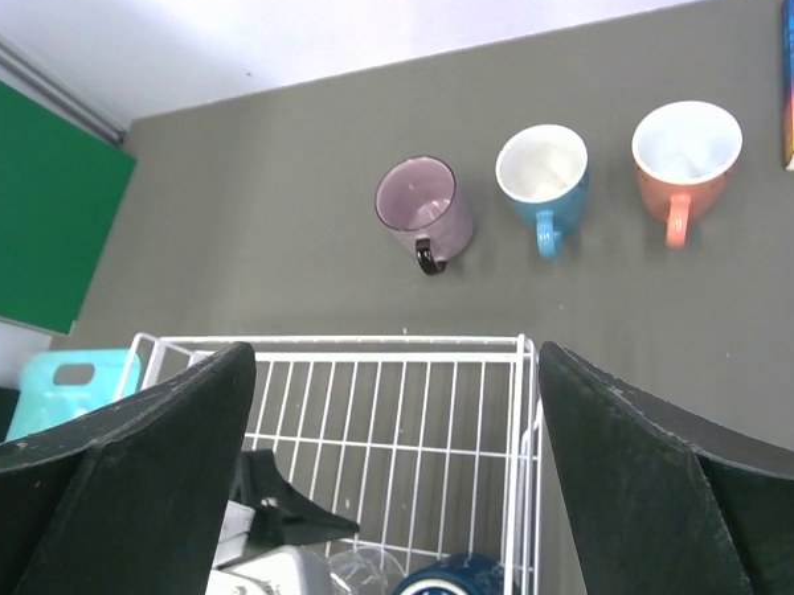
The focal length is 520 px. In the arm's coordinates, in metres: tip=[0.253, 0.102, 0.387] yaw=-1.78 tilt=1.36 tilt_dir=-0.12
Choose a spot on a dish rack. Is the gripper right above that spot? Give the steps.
Dish rack: pixel (410, 435)
Spot straight below the gripper: (552, 481)
Gap right in the picture ~ -0.135 m
Gap up in the picture ~ 0.049 m
Picture right, in the arm's axes = (cos(yaw), sin(yaw)) = (cos(-1.78), sin(-1.78)) = (-0.208, -0.978)
Picture up, in the arm's axes = (-sin(yaw), cos(yaw)) = (0.978, -0.208)
Move = gap right * picture right + gap up * picture up = -0.135 * (-0.208, -0.978) + 0.049 * (0.978, -0.208) = (0.076, 0.122) m
Target = tip + move = (0.253, 0.102) + (0.076, 0.122) = (0.329, 0.224) m
Length of the move = sqrt(0.076**2 + 0.122**2) = 0.144 m
Lined up (within 0.02 m)? 0.144 >= 0.02, so no
